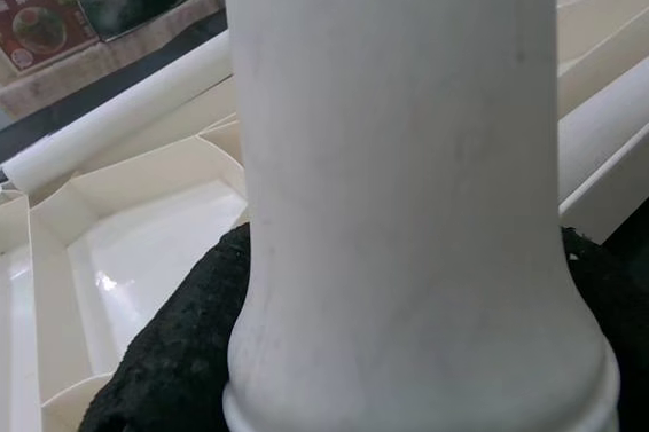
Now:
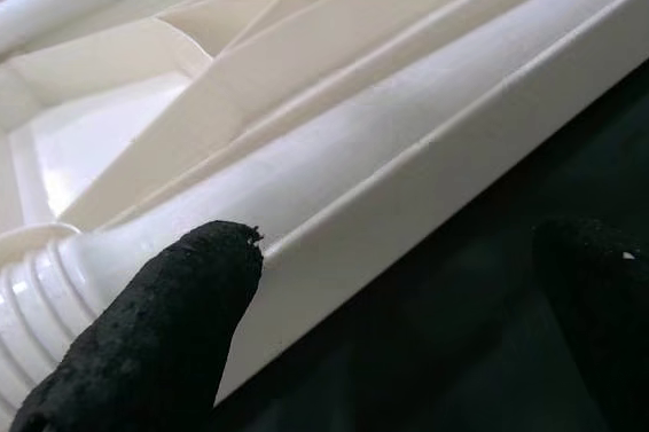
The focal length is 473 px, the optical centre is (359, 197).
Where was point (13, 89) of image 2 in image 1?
[72, 205]
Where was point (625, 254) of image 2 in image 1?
on the gripper
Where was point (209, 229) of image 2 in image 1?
on the gripper
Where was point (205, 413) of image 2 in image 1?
on the gripper
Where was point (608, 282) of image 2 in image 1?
on the gripper
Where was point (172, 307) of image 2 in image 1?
on the gripper
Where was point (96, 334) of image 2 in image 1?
on the gripper
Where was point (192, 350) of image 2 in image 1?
on the gripper
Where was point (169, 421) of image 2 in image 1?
on the gripper
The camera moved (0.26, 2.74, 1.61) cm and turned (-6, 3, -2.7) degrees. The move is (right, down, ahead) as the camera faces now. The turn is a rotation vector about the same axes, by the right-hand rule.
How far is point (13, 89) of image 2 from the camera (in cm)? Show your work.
Match in image 1: (72, 205)
Lens distortion: small
Without the rotation = (72, 205) rotated by (6, -3, 2.7) degrees = (36, 140)
Parallax in y = 140 - 89 = 51 px
Pixels from centre = 140 - 197 = -57 px
Depth = (focal length * move down - pixels from centre * move ahead) / parallax = (473 * 2.74 - (-57) * 1.61) / 51 = (1296.02 - (-91.77)) / 51 = 1387.79 / 51 = 27.2 cm
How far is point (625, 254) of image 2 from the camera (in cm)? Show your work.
Match in image 1: it moves with the camera, so can't triangulate
Depth ≈ 7.5 cm
